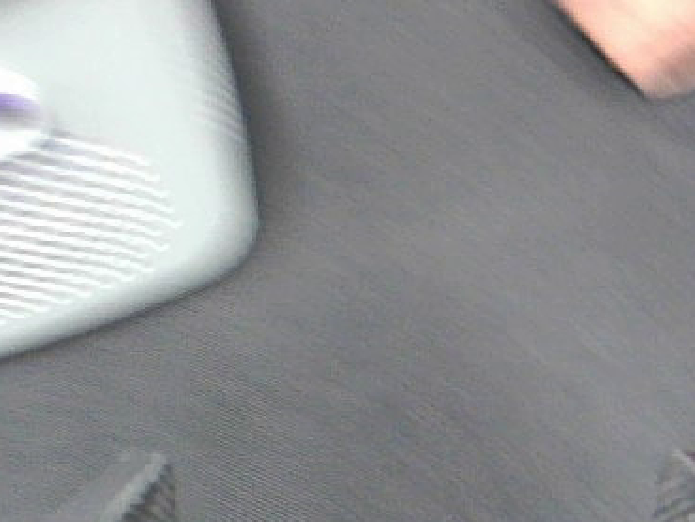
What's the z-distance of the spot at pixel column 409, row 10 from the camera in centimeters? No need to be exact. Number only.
60

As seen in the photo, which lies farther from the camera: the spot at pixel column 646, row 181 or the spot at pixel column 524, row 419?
spot at pixel column 646, row 181

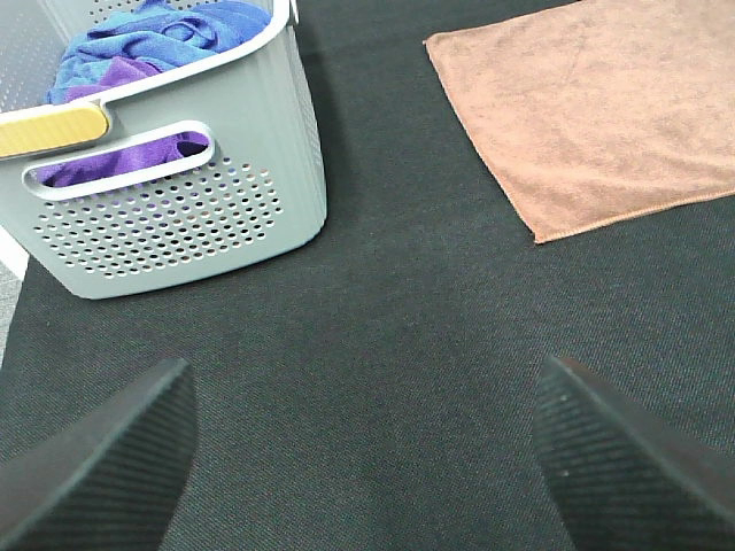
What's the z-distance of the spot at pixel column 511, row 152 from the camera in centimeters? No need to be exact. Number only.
52

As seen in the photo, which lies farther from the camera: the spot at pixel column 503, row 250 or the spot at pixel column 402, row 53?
spot at pixel column 402, row 53

